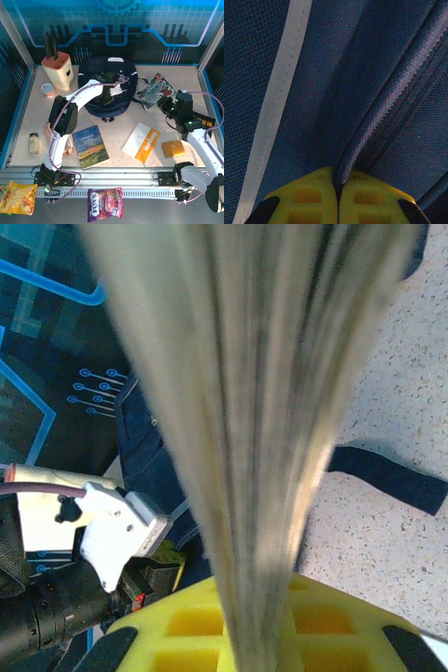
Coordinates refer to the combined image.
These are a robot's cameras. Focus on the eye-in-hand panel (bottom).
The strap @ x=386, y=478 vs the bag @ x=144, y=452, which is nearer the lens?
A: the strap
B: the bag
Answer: A
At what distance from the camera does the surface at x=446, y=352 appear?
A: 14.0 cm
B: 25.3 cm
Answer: B
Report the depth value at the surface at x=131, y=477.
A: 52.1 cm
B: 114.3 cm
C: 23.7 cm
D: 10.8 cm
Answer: A
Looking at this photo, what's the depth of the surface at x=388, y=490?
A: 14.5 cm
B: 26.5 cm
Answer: B
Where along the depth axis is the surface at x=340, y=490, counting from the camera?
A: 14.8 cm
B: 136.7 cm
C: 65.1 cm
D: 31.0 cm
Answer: D
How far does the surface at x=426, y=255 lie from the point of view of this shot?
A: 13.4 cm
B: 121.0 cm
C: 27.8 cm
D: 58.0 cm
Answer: C
